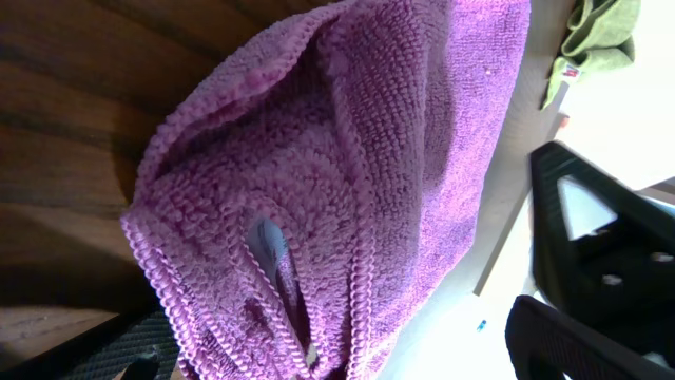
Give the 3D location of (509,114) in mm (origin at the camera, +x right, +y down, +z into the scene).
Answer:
(175, -79, 353)

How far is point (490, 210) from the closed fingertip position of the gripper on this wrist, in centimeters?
47.7

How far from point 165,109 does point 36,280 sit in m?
0.042

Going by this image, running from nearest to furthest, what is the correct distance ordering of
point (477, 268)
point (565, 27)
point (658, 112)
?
point (565, 27) → point (477, 268) → point (658, 112)

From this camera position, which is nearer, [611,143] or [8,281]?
[8,281]

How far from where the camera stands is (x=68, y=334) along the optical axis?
0.076m

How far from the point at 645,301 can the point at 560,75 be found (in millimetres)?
408

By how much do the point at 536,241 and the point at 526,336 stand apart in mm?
99

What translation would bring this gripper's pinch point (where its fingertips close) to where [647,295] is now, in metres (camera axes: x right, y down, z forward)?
(0.133, 0.011, 0.051)

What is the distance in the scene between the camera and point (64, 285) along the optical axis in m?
0.071

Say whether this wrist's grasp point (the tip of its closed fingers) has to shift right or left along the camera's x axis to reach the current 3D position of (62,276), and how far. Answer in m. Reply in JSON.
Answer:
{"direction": "left", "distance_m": 0.056}

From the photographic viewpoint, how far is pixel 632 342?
0.140 metres

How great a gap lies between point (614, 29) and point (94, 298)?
555 mm

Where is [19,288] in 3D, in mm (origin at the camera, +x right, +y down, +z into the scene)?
(-61, 19, 64)

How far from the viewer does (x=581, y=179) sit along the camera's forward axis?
158mm

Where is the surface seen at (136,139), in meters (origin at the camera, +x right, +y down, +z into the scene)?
(-0.042, -0.011, 0.071)

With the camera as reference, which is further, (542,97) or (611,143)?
(611,143)

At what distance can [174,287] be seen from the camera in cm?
7.3

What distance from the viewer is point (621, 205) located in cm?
15.3

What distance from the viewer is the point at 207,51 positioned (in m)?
0.075

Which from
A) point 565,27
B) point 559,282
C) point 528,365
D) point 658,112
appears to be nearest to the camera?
point 528,365

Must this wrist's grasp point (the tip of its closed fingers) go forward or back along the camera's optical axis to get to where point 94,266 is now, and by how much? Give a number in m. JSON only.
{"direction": "back", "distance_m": 0.021}

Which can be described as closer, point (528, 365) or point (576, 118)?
point (528, 365)

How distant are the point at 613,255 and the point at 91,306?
20.3 centimetres

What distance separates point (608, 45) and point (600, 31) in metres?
0.034

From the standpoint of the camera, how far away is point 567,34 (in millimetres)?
431

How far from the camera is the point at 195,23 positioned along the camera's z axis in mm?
70
